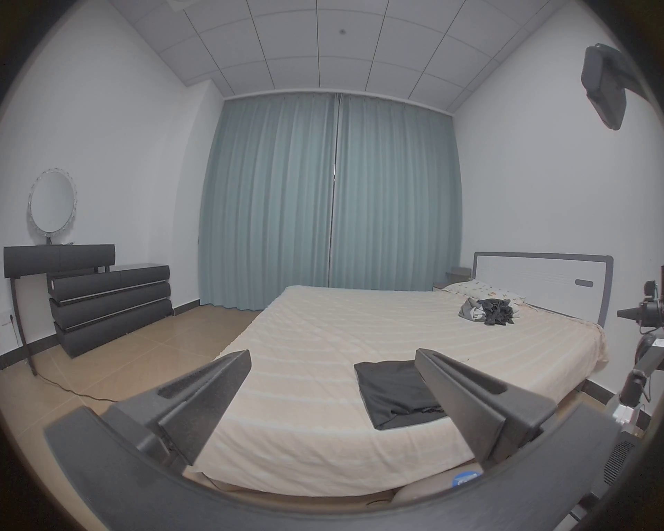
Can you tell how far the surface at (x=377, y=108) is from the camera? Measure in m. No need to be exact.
1.9 m
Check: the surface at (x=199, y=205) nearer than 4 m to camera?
yep
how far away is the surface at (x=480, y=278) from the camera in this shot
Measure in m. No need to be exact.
1.6 m
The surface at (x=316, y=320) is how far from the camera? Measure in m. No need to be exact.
0.9 m
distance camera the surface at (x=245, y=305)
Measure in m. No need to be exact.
2.0 m
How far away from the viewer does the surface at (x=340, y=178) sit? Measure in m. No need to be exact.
1.9 m
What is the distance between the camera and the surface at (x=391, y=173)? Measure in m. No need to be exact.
1.9 m
